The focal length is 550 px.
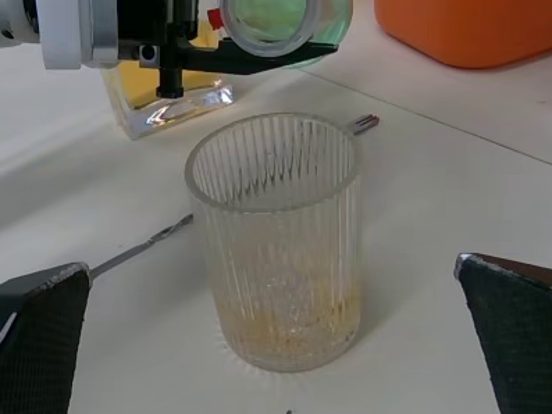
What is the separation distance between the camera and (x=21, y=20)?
246 mm

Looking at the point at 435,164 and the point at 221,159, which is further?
the point at 435,164

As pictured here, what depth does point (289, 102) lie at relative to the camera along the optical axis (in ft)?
1.43

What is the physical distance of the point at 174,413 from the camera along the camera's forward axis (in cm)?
22.9

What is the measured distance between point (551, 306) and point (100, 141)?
1.261ft

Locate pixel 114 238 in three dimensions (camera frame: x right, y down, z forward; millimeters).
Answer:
(-98, 19, 322)

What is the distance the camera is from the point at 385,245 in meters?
0.30

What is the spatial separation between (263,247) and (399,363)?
91mm

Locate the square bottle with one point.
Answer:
(161, 102)

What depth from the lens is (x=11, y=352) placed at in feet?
0.21

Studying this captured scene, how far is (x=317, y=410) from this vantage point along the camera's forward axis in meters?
0.23

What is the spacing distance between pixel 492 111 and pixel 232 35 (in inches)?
8.85

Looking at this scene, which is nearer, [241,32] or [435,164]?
[241,32]

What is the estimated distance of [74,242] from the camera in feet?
1.05

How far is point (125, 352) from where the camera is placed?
0.26 metres

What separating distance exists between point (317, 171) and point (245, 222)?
5.5 cm

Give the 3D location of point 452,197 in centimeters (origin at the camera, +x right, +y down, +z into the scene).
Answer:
(10.1, -0.5, 32.7)
